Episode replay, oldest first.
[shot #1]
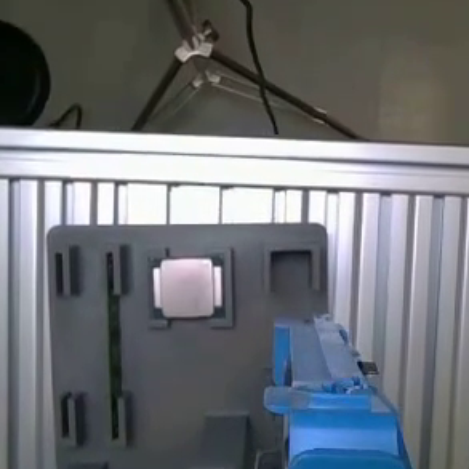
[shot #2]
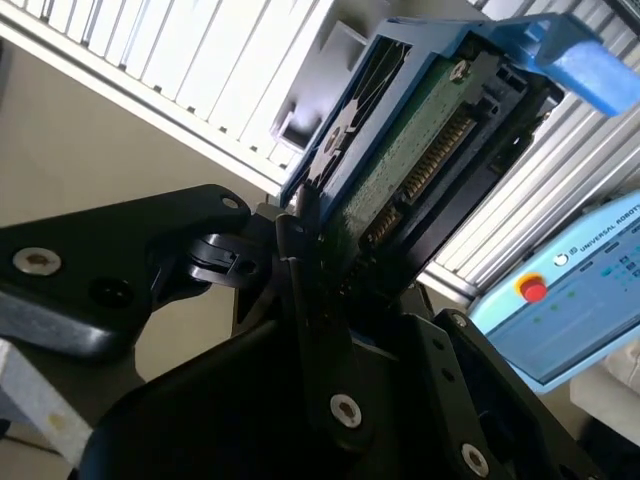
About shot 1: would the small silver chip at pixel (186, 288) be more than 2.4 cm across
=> yes
